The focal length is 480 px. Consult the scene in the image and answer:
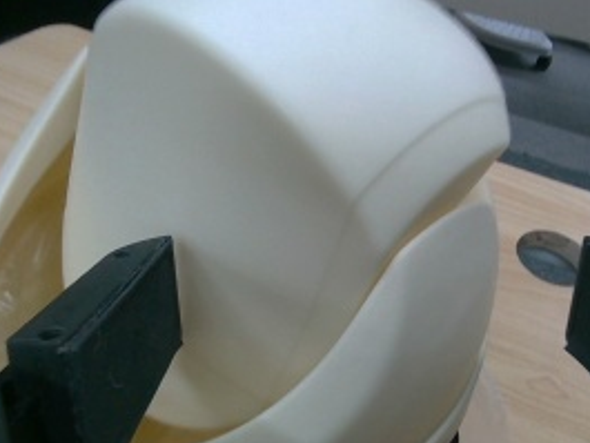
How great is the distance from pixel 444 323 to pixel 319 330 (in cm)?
2.3

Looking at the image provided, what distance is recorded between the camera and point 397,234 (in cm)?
8.0

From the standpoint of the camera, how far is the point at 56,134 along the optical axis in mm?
129

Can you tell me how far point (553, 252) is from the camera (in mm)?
312

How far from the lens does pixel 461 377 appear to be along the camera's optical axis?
0.097m

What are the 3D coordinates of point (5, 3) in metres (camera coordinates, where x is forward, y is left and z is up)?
(1.454, 0.827, 0.627)

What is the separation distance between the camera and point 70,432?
0.064 m

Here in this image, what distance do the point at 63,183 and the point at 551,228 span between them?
0.309 metres

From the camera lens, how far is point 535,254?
0.311m

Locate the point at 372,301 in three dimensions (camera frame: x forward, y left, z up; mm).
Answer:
(79, -13, -13)

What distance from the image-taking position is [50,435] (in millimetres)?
64

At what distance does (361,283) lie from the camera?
0.084m

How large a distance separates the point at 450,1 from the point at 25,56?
3.706ft

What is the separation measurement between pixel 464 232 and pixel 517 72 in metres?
1.824

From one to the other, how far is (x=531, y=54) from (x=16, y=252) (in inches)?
73.73

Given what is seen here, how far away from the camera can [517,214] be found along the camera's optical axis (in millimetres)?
337

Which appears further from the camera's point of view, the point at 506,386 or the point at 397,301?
the point at 506,386

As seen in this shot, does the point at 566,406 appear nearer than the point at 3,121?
Yes

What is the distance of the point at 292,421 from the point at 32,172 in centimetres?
9.5

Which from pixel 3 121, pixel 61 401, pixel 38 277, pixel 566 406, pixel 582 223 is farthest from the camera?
pixel 3 121

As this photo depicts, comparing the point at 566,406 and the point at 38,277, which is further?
the point at 566,406

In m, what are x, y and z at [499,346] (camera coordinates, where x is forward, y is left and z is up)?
(0.261, -0.115, -0.070)

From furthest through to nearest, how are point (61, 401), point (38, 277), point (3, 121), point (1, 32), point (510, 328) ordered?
point (1, 32) → point (3, 121) → point (510, 328) → point (38, 277) → point (61, 401)
